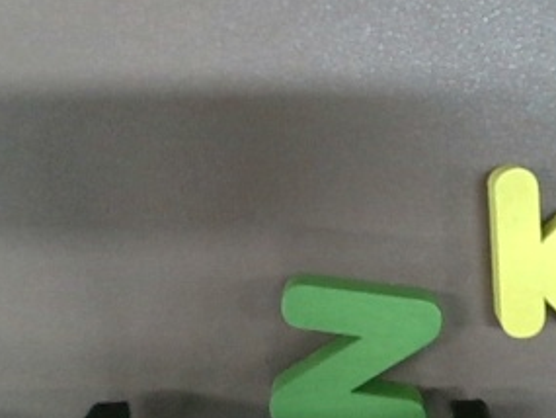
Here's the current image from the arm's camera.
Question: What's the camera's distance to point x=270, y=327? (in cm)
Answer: About 15.6 cm.

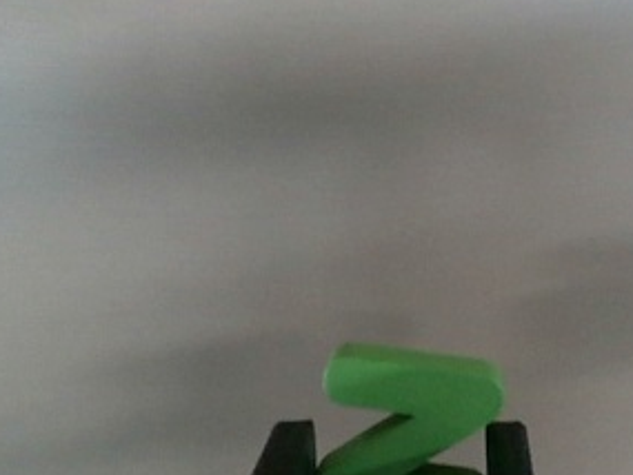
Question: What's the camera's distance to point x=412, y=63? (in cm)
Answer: About 19.0 cm.

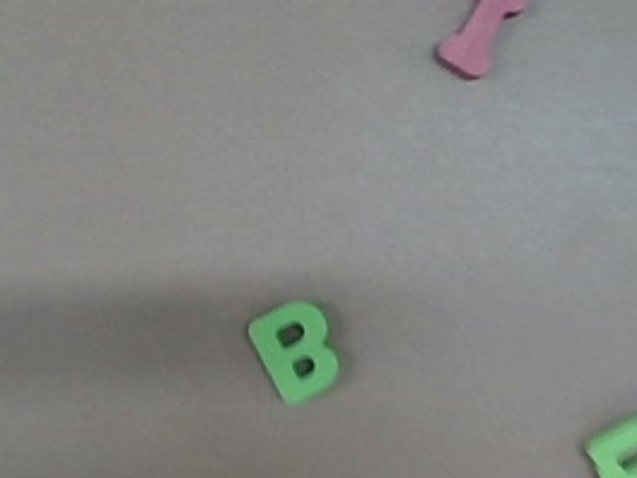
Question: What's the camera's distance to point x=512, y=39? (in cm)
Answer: About 31.2 cm.

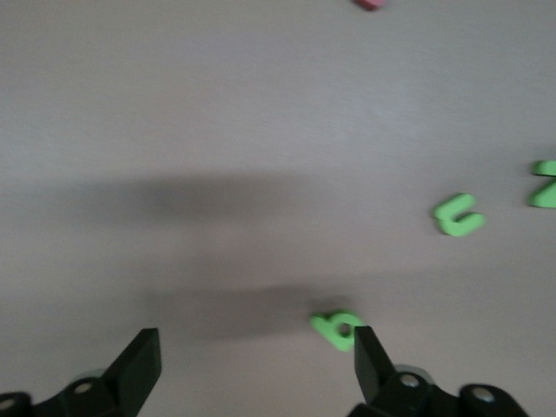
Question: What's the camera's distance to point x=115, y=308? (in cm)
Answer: About 22.4 cm.

